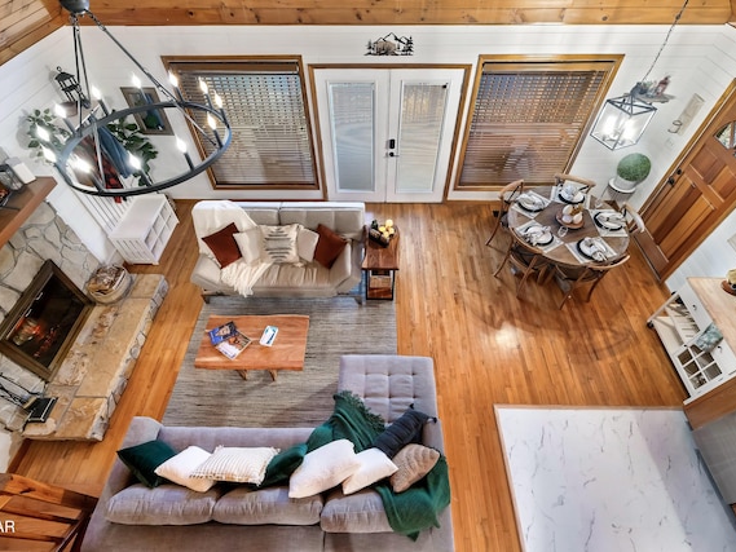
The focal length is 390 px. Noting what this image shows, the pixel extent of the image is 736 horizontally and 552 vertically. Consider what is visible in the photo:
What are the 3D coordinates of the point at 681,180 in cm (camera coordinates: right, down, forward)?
(343, -105, 427)

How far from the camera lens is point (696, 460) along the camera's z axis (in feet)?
10.6

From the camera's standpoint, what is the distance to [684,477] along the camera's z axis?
313cm

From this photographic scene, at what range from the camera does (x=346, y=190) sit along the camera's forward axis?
533 cm

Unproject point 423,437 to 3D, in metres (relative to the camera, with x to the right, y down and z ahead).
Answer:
(0.39, 1.12, 2.73)

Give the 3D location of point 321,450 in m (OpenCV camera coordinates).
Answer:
(-0.29, 1.10, 2.48)

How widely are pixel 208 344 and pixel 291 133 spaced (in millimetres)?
2677

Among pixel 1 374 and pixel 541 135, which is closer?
pixel 1 374

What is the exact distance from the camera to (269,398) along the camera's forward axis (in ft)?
11.7

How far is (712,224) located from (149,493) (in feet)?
17.2

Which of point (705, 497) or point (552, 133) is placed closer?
point (705, 497)

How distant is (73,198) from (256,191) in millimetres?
2078

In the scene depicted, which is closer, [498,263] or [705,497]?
[705,497]

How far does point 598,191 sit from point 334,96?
3670 millimetres

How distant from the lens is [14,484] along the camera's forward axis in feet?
7.08

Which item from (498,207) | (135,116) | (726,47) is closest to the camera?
(726,47)

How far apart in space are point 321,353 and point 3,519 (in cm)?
236

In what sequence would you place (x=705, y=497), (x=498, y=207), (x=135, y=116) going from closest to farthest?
1. (x=705, y=497)
2. (x=135, y=116)
3. (x=498, y=207)

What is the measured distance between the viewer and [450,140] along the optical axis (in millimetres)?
4652

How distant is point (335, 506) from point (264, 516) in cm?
42

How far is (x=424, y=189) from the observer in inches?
207

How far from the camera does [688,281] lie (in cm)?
349

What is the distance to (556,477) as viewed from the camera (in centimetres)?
314
